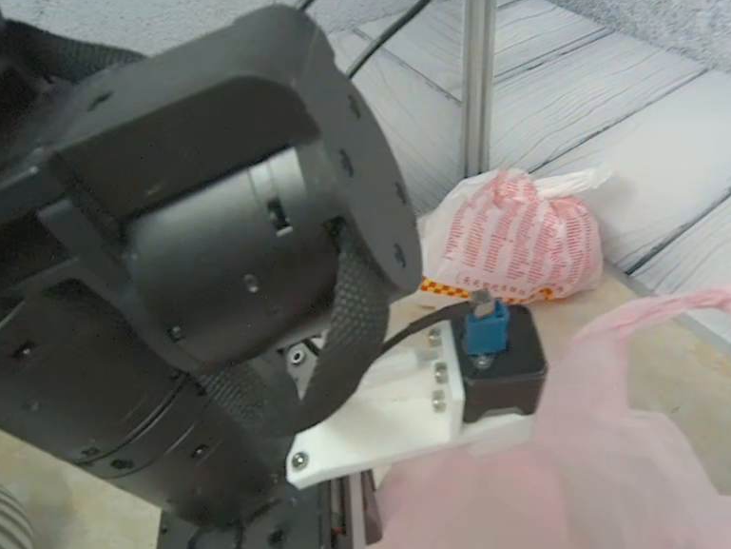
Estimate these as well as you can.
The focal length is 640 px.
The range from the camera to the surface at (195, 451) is 8.3 inches.
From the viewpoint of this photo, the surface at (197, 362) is 6.7 inches away.
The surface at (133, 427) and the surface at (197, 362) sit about 1.5 inches from each other.
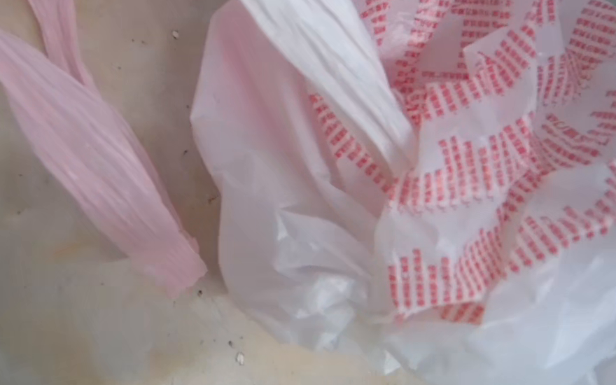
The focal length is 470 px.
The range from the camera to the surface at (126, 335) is 7.0 inches.
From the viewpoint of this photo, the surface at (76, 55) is 6.8 inches away.
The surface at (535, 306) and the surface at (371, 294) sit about 1.7 inches from each other.
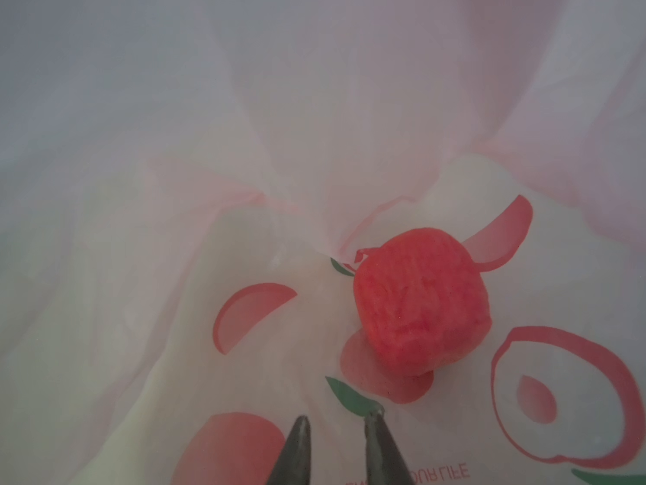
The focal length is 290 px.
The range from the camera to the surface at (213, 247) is 9.4 inches.
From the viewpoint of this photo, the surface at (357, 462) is 6.0 inches away.
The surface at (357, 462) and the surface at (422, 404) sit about 1.9 inches from each other.
